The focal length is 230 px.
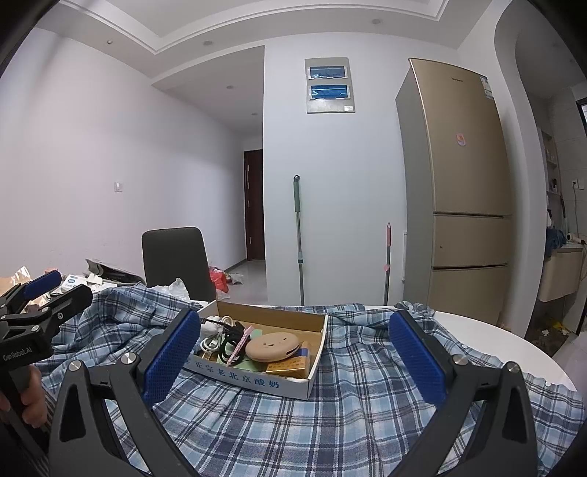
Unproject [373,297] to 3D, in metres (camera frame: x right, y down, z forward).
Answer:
(0.549, 0.357, 1.435)

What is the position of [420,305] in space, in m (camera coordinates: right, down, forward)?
(0.292, 0.138, 0.443)

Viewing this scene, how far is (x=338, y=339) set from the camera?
379 mm

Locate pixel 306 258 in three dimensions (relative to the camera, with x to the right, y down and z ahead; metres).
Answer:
(0.091, 0.091, 1.489)

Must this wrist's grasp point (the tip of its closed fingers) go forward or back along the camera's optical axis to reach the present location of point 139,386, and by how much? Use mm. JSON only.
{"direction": "back", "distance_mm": 74}

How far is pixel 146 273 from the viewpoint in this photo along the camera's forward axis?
41.09 inches

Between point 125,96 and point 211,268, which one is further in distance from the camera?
point 211,268

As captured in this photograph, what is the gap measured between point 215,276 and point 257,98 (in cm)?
229.4

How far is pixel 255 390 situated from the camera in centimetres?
25.4

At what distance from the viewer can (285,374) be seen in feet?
0.815

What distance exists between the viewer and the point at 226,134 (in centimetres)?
341.1

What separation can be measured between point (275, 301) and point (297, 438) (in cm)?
142.2

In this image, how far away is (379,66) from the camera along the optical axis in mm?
1180

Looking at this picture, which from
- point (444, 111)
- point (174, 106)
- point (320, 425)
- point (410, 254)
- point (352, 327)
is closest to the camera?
point (320, 425)

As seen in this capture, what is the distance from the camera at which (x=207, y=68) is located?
1580mm

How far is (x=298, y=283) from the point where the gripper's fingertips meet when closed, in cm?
140.9

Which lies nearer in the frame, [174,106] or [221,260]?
[174,106]

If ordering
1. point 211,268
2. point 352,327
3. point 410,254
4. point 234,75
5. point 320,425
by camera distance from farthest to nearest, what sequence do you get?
point 211,268 → point 234,75 → point 410,254 → point 352,327 → point 320,425

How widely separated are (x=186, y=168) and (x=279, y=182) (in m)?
1.672

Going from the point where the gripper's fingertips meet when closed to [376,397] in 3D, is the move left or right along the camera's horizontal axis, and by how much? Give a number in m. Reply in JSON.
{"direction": "right", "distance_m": 0.108}

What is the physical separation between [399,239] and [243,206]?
3.405 m

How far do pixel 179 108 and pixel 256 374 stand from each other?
9.641 feet

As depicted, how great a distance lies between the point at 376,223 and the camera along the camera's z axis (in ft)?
4.502

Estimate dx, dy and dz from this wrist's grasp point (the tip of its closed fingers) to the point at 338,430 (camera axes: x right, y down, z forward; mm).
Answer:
(50, 167, 53)

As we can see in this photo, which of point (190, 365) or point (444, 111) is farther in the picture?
point (444, 111)

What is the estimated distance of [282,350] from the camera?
11.05 inches

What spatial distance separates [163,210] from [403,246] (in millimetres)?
2275
